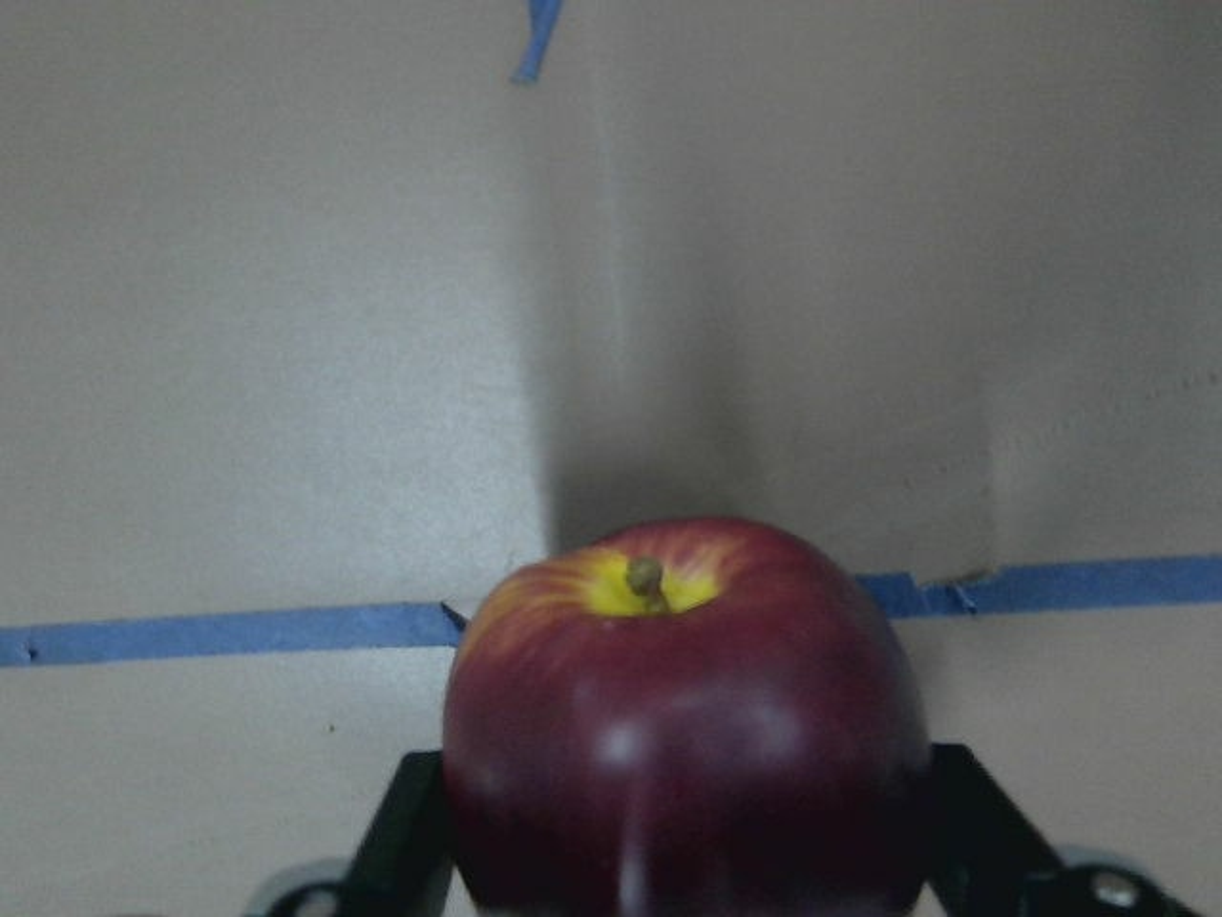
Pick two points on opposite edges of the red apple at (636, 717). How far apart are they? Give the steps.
Real size ~ 7.0 cm
Opposite edges: (443, 717), (921, 717)
Size in pixels = 921 - 443 = 478 px
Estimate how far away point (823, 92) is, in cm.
14.4
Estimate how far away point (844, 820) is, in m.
0.115
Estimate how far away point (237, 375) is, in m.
0.172
